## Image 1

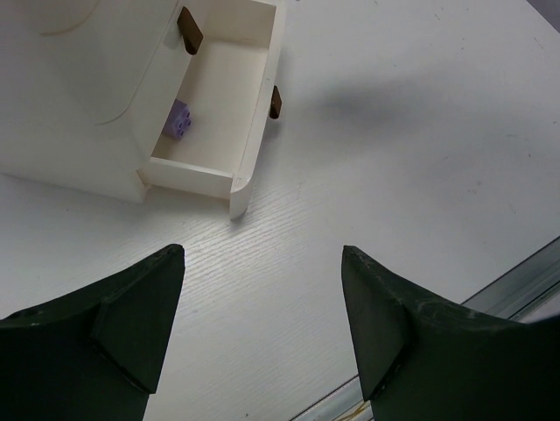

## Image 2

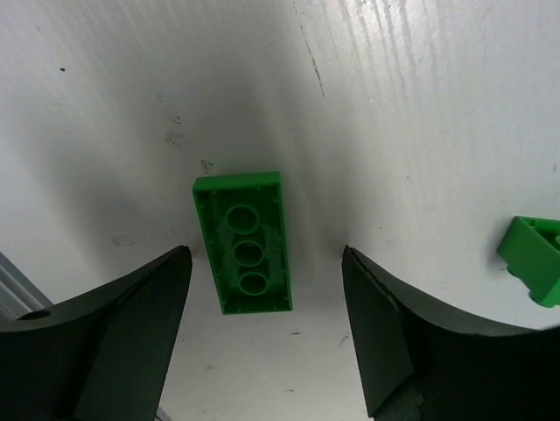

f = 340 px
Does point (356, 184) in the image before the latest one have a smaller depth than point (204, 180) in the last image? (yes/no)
No.
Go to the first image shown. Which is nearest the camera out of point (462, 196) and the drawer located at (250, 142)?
drawer located at (250, 142)
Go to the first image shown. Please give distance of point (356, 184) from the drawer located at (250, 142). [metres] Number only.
0.155
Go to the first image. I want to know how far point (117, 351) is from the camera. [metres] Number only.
0.088
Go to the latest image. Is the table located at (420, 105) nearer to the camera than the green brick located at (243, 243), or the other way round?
table
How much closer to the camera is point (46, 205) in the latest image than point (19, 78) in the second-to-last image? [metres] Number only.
0.061
